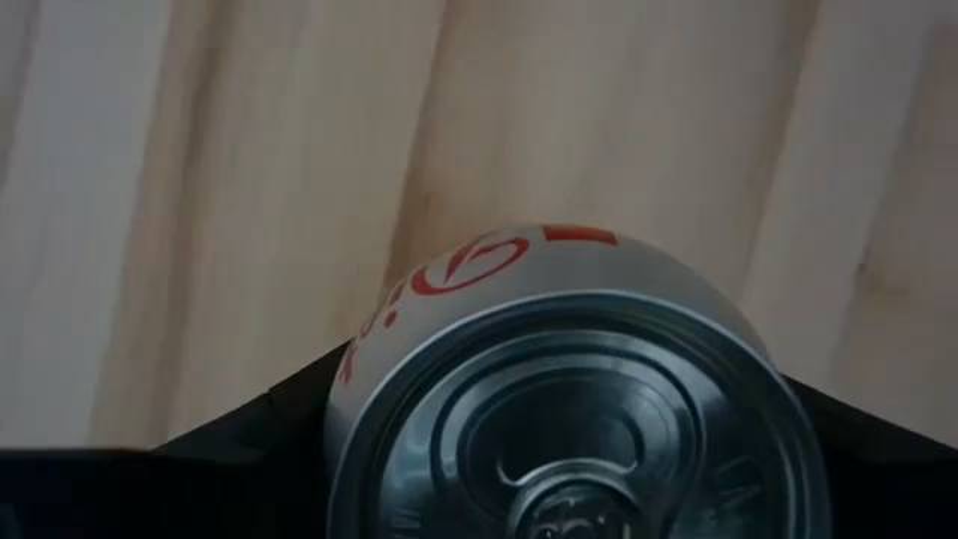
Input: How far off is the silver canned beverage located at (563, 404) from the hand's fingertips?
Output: approximately 40 millimetres
